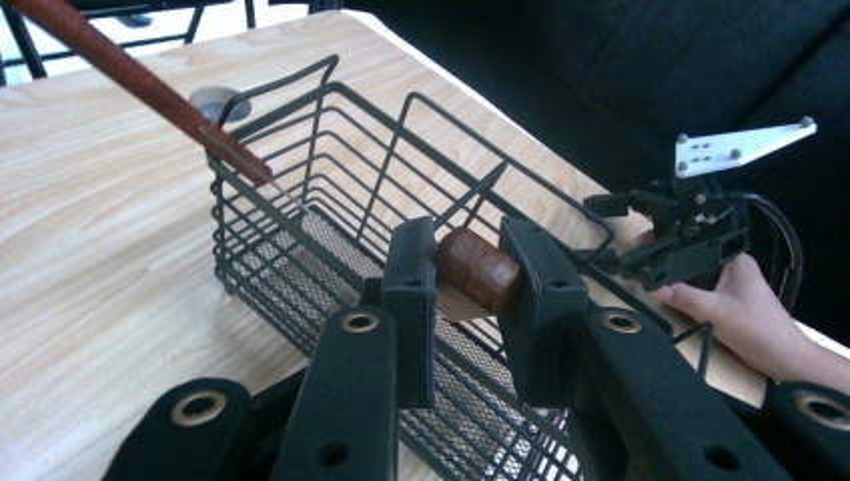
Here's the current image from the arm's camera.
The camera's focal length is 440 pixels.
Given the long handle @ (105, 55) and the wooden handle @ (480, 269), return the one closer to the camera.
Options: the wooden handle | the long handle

the wooden handle

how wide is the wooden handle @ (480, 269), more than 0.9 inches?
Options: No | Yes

No

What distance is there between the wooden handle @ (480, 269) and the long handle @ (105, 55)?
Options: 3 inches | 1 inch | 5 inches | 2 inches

5 inches

